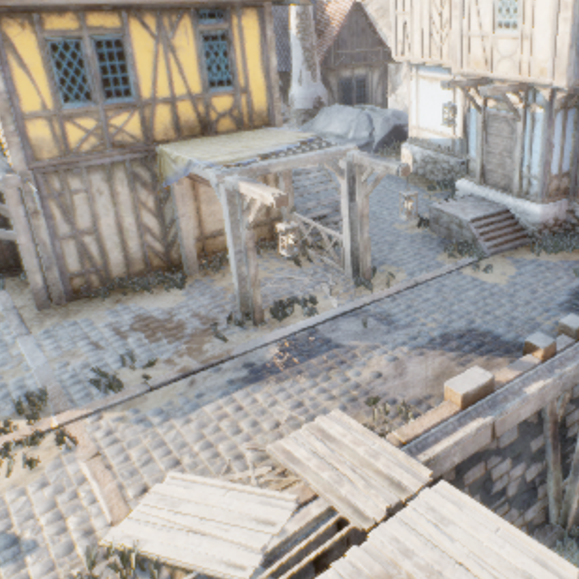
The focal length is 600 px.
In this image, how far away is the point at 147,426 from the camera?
983cm

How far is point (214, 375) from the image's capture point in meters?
10.9

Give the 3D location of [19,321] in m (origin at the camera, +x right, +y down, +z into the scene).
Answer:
(-5.32, 0.59, 13.51)

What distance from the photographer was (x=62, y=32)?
1215 centimetres

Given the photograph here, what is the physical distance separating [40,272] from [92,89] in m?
3.93

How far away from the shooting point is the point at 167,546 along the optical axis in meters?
7.46

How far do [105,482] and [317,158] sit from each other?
6.95 meters

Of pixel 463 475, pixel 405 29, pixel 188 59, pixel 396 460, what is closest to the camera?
pixel 396 460

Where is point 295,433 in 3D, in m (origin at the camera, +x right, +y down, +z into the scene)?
(0.15, 2.04, 8.81)

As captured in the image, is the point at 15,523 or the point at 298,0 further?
the point at 298,0

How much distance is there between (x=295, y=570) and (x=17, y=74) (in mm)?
10175

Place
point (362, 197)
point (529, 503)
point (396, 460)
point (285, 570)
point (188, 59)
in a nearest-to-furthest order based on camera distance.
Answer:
1. point (285, 570)
2. point (396, 460)
3. point (529, 503)
4. point (362, 197)
5. point (188, 59)

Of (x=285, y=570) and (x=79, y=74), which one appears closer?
(x=285, y=570)

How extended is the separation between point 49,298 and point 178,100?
201 inches

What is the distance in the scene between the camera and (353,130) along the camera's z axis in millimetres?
25109

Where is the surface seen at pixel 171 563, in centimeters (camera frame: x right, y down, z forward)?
(-125, 306, 729)

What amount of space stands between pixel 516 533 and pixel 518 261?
8.48m

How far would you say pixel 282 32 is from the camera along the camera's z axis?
27059 mm

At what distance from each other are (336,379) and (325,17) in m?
22.4

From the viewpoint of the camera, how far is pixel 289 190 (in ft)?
50.5

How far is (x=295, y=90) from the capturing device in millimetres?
26479

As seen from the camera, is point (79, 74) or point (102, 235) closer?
point (79, 74)

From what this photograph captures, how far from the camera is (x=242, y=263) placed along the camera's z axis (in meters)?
12.2
